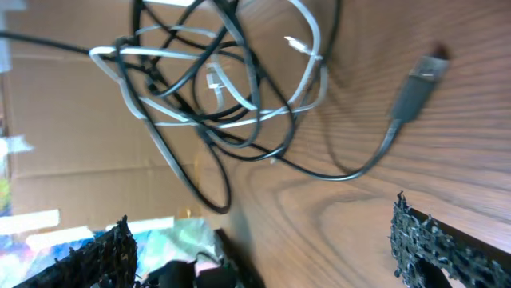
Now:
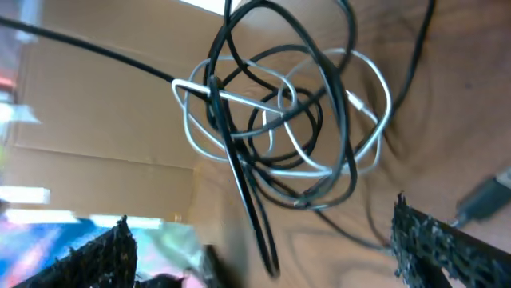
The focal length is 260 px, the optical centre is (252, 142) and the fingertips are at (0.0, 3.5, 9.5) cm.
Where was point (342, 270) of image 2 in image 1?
[320, 210]
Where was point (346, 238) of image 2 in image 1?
[317, 180]
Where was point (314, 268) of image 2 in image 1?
[299, 218]
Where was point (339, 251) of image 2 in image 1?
[314, 194]
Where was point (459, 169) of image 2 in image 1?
[388, 78]
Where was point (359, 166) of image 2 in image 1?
[304, 102]
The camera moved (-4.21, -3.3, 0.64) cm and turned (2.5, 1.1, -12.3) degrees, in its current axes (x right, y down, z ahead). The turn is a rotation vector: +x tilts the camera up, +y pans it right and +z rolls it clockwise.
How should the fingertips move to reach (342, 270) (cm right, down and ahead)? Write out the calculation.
Match in image 1: (320, 210)
Lens distortion: small
Corrected for the turn = (320, 210) rotated by (-2.5, -1.1, 12.3) degrees = (298, 234)
Shift in x = 298 - 342 = -44 px
Pixels from centre = 298 - 252 = 46 px
Depth = (focal length × move right - pixels from centre × move ahead) / shift = (260 × (-4.21) - 46 × 0.64) / (-44) = (-1094.6 - 29.44) / (-44) = -1124.04 / (-44) = 25.5 cm
Right of the camera = (x - centre x) × depth / focal length = (342 - 252) × 25.5 / 260 = 8.8 cm
Down from the camera = (y - centre y) × depth / focal length = (270 - 142) × 25.5 / 260 = 12.6 cm
From the fingertips = (right, down, depth) - fingertips = (8.8, 12.6, 25.5) - (0.0, 3.5, 9.5) = (8.8, 9.1, 16.0) cm
Between the fingers? no
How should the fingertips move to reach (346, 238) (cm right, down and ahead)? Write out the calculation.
Match in image 1: (317, 180)
Lens distortion: small
Corrected for the turn = (317, 180) rotated by (-2.5, -1.1, 12.3) degrees = (301, 204)
Shift in x = 301 - 346 = -45 px
Pixels from centre = 301 - 252 = 49 px
Depth = (focal length × move right - pixels from centre × move ahead) / shift = (260 × (-4.21) - 49 × 0.64) / (-45) = (-1094.6 - 31.36) / (-45) = -1125.96 / (-45) = 25.0 cm
Right of the camera = (x - centre x) × depth / focal length = (346 - 252) × 25.0 / 260 = 9.0 cm
Down from the camera = (y - centre y) × depth / focal length = (238 - 142) × 25.0 / 260 = 9.2 cm
From the fingertips = (right, down, depth) - fingertips = (9.0, 9.2, 25.0) - (0.0, 3.5, 9.5) = (9.0, 5.7, 15.5) cm
Between the fingers? no
